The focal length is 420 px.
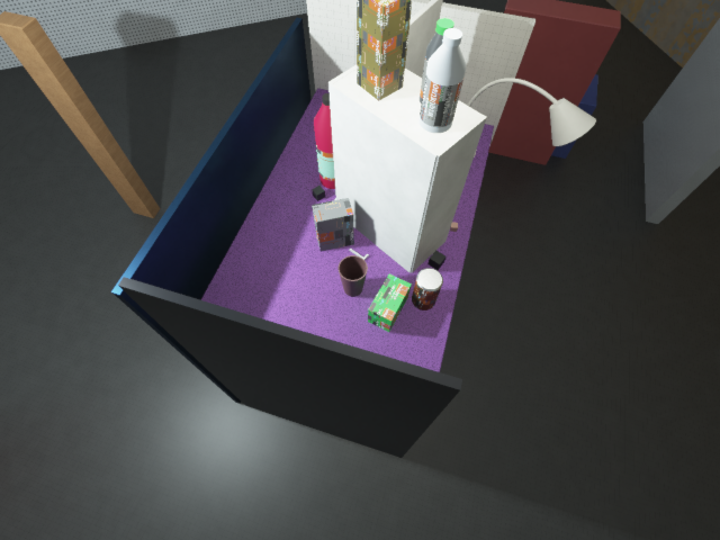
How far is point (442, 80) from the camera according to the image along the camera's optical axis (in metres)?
0.73

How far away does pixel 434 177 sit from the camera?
0.85m

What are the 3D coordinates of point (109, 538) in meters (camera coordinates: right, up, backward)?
(-0.926, -0.993, -1.565)

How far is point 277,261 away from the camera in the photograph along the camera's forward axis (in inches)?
47.75

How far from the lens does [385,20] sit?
0.73m

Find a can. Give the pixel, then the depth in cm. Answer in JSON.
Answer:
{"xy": [426, 288], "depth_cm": 103.6}

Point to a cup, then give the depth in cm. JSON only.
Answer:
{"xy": [352, 271], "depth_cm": 114.6}

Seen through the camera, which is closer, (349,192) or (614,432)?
(349,192)

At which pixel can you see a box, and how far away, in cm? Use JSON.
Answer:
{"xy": [388, 303], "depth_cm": 106.4}

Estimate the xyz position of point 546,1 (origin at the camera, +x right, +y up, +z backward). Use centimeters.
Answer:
(82.6, 119.0, -187.6)

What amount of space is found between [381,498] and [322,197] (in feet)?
3.85

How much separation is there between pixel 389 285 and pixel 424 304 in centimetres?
10.5

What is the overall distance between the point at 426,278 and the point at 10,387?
1.92 meters

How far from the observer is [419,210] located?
96.3 centimetres

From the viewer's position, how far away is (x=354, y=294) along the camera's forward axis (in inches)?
44.92

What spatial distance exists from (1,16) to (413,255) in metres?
1.59

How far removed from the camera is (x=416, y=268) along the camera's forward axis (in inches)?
47.34

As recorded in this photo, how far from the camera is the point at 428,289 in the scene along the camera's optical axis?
1.04 meters

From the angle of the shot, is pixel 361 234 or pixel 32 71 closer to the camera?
pixel 361 234

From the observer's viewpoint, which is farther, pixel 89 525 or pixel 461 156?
pixel 89 525
